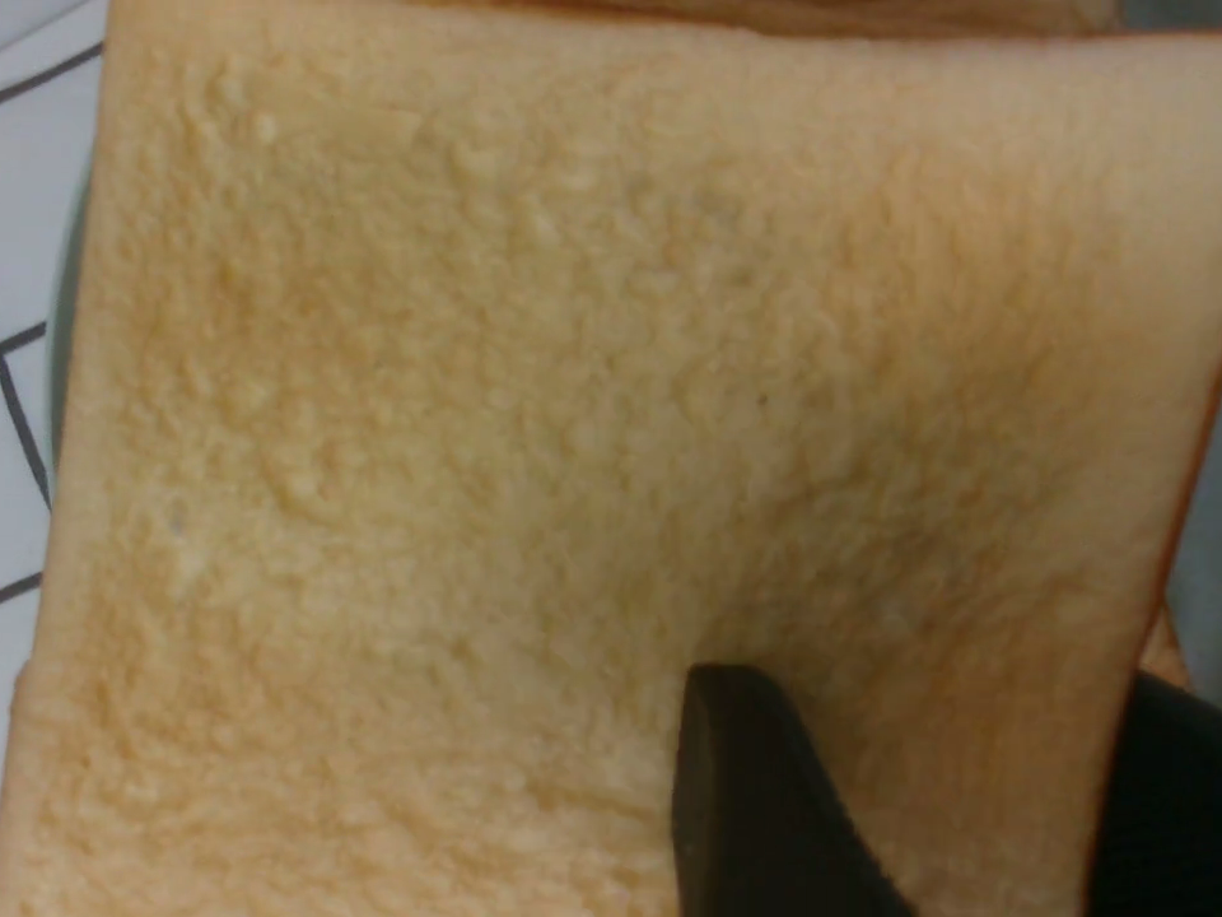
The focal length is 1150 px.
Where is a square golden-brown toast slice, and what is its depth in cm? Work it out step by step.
Position in the image: (535, 445)
Opposite edges: (61, 458), (1200, 458)
Size in the image = 1200 - 61 = 1139 px
Actual size ≈ 10.5 cm
Depth = focal length × actual size / size in the image = 1150 × 10.5 / 1139 = 10.6 cm
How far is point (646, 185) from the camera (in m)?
0.103
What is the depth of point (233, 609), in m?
0.114
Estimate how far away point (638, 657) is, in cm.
10.8
